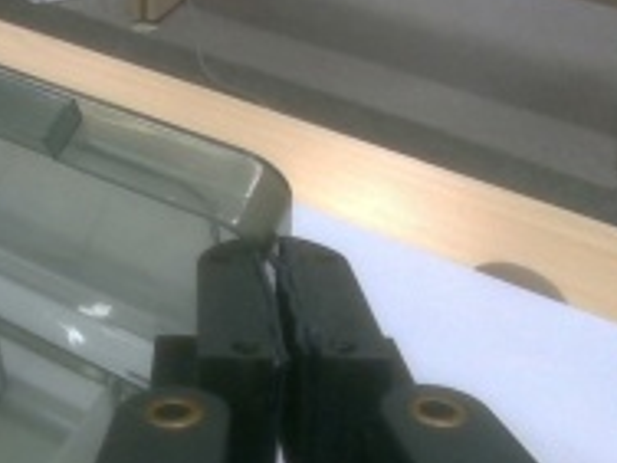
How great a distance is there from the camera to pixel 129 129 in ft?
0.400

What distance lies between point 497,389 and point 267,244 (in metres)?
0.203

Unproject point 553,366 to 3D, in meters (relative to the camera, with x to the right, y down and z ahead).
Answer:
(0.097, 0.055, 0.305)

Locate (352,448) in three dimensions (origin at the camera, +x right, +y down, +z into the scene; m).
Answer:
(0.005, 0.023, 0.077)

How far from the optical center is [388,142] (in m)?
1.594

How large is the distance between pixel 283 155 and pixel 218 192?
0.299m

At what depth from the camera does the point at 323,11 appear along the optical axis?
1998 mm

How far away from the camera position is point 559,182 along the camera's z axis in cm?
159.1

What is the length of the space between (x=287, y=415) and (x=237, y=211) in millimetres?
43

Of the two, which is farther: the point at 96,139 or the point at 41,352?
the point at 41,352

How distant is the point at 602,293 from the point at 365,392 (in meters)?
0.325

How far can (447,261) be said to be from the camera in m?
0.340

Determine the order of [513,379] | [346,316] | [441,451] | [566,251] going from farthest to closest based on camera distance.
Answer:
[566,251], [513,379], [346,316], [441,451]

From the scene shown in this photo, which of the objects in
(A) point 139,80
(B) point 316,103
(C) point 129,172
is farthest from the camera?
(B) point 316,103

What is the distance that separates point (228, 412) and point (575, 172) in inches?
65.60

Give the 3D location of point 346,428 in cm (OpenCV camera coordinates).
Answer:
(0.4, 2.1, 7.8)

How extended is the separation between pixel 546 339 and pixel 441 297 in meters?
0.045

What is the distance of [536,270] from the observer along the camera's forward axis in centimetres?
37.6

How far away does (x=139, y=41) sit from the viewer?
1.717 m

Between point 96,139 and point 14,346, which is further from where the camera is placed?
point 14,346

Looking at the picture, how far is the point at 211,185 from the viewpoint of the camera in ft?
0.386

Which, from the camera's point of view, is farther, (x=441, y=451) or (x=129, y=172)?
(x=129, y=172)

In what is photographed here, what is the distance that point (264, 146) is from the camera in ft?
1.373
